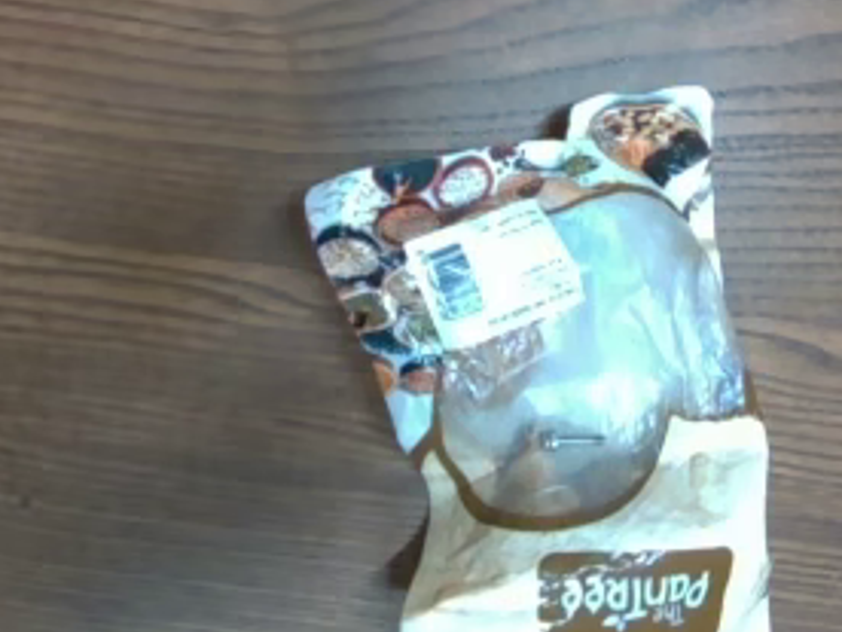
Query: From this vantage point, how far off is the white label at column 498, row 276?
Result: 12.5 in, roughly.
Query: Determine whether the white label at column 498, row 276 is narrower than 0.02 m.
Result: no
